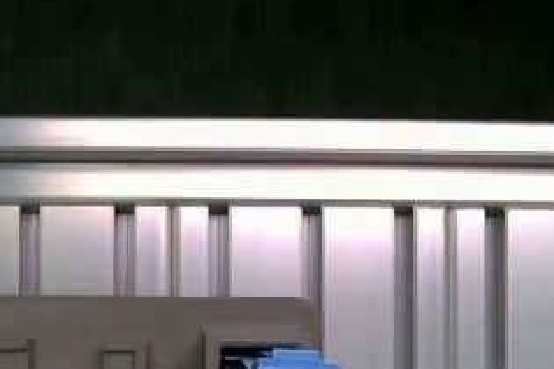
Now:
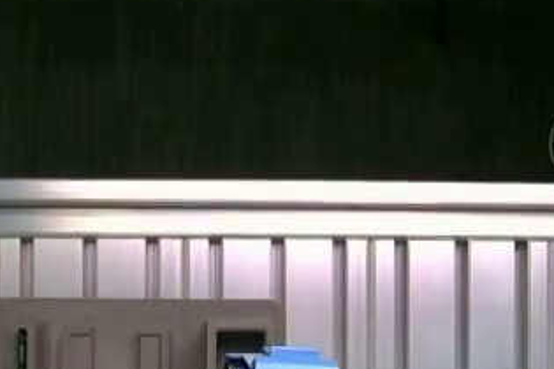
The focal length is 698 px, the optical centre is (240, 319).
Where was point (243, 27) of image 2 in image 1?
out of view
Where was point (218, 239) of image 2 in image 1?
[223, 208]
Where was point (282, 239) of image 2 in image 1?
[318, 208]
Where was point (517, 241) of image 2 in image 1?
out of view
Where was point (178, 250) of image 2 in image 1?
[163, 223]
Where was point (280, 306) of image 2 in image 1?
[315, 308]
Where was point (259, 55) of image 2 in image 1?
[267, 24]
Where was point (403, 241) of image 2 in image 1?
[497, 212]
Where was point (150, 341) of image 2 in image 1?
[118, 361]
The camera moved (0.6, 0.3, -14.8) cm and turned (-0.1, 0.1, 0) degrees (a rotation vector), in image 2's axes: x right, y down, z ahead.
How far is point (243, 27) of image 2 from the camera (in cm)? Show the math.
In image 1: out of view, so can't triangulate
Estimated depth ≈ 126.7 cm
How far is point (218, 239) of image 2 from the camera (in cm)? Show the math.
In image 1: (223, 208)
Lens distortion: small
With the camera's turn undone = (223, 208) rotated by (0.1, -0.1, 0) degrees = (222, 207)
Shift in y = 207 - 239 = -32 px
Pixels from centre = 207 - 319 = -112 px
Depth = (focal length · move down - pixels from centre · move ahead) / shift = (698 · 0.3 - (-112) · (-14.8)) / (-32) = (209.4 - 1657.6) / (-32) = -1448.2 / (-32) = 45.3 cm
